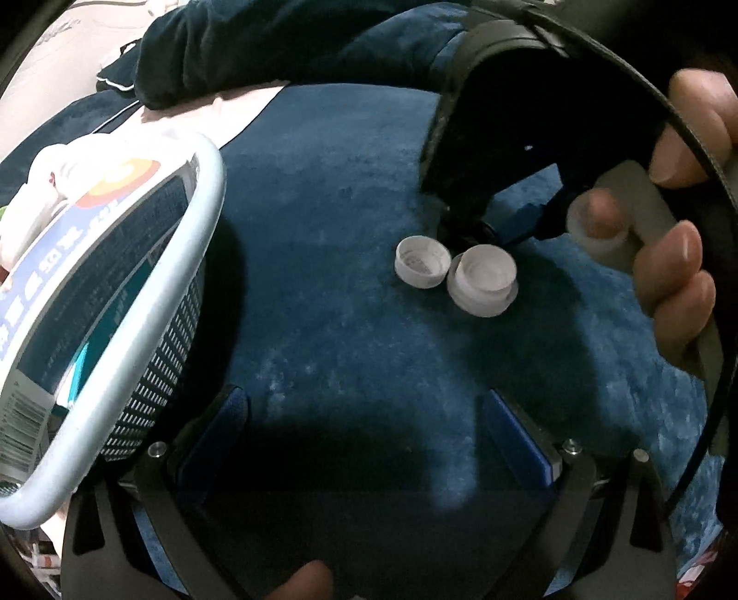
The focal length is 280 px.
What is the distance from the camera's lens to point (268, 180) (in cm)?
21.6

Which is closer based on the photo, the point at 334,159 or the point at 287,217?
the point at 287,217

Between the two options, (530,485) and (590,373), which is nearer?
(530,485)

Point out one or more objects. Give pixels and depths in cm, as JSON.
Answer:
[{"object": "blue carpet", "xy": [323, 276], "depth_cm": 16.2}]

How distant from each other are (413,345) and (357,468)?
66mm

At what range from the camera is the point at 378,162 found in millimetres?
238

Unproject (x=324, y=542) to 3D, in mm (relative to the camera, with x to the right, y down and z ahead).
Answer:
(-18, 97, 86)

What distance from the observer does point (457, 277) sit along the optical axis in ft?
0.474

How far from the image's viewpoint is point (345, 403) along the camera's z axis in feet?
0.407

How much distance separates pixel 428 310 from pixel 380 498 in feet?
0.324

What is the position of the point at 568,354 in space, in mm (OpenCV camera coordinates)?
(122, 29, 140)

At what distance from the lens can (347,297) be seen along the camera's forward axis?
0.155 metres

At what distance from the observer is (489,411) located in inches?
4.27

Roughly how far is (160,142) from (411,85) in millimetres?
510

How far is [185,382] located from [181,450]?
0.071 meters

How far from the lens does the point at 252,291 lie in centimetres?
15.4

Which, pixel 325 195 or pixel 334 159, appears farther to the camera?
pixel 334 159

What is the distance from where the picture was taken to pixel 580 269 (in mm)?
178
